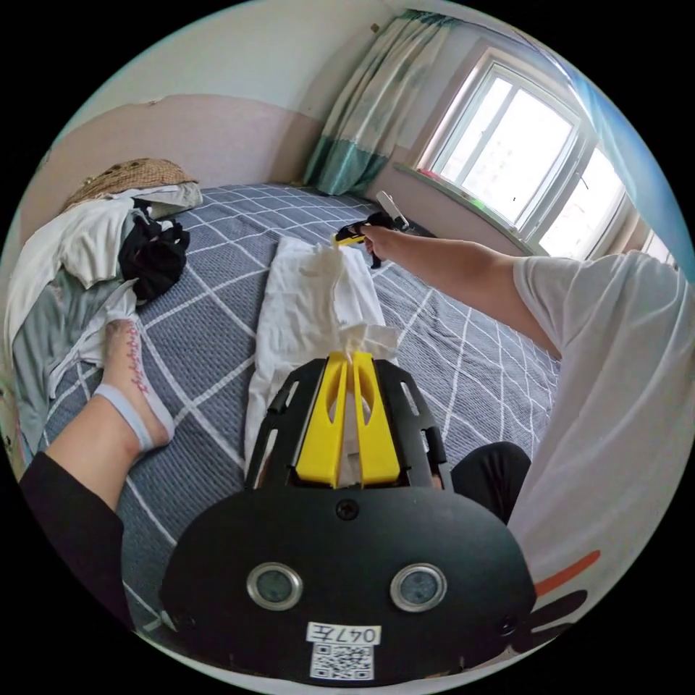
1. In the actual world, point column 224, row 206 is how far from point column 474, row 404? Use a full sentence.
As the crow flies, point column 224, row 206 to point column 474, row 404 is 1228 millimeters.
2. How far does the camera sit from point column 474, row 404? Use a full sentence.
In camera coordinates, point column 474, row 404 has a depth of 492 millimeters.
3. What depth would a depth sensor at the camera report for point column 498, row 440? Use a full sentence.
Point column 498, row 440 sits 443 millimeters from the camera.
